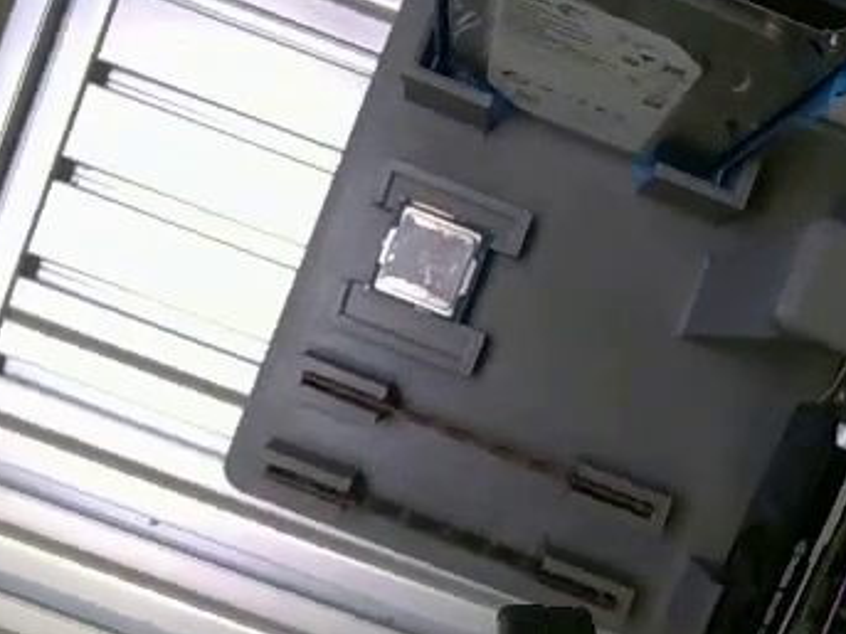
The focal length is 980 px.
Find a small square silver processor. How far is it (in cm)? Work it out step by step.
Location: (432, 255)
Edge pixels: (386, 242), (472, 279)
Size in pixels = √((472 − 386)² + (279 − 242)²) = 94 px
Real size ≈ 3.4 cm
Distance from the camera = focal length × real size / size in pixels = 980 × 3.4 / 94 = 35.4 cm
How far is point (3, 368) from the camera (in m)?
0.375
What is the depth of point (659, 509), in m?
0.350
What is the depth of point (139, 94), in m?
0.371
